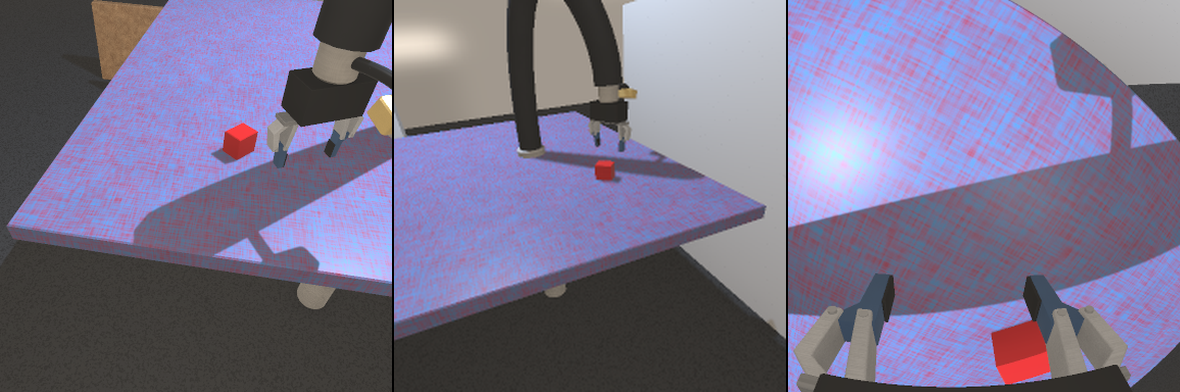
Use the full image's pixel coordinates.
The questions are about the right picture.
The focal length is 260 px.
At what distance from the camera does the point at (1039, 145) appear? -> 0.162 m
Tell me which of the block at (1020, 352) and the point at (944, 114) is more distant from the lens. -> the block at (1020, 352)
camera to the point at (1161, 285) distance pls -> 0.222 m
Please give distance of the block at (1020, 352) from the point at (1161, 285). -> 0.164 m
Which is farther out, the point at (1006, 266) or the point at (955, 67)? -> the point at (1006, 266)
What depth would a depth sensor at the camera report for the point at (836, 39)? -> 0.125 m
Please report the distance between the lens and the point at (921, 58). -> 0.137 m
Estimate the true distance between the point at (1006, 266) and the point at (921, 58). -> 0.150 m
